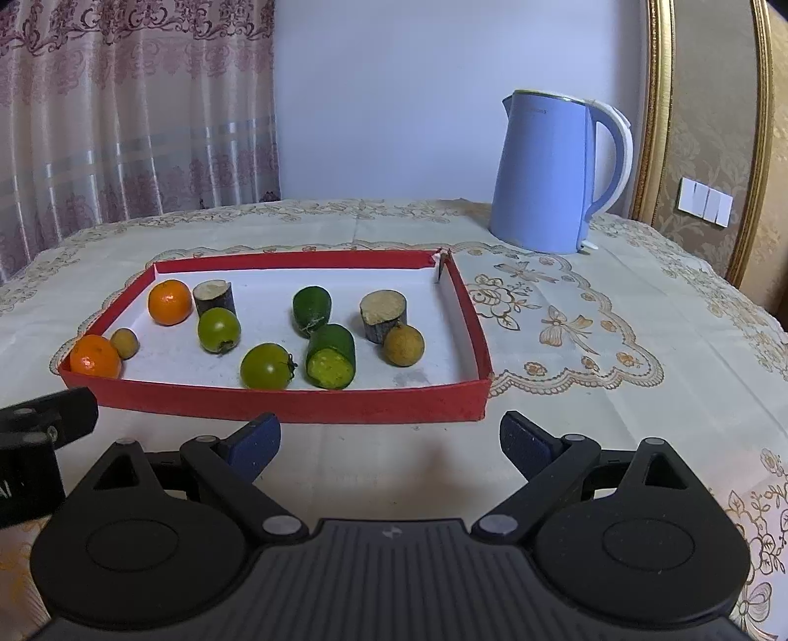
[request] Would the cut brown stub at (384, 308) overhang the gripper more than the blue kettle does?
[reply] no
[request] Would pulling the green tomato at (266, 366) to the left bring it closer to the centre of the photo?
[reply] no
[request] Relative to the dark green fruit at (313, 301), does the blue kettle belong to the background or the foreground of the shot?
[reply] the background
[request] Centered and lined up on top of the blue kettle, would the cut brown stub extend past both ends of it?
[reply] no
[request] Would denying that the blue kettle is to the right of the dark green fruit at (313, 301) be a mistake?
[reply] yes
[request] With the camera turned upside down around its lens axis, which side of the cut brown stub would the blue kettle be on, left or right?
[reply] left
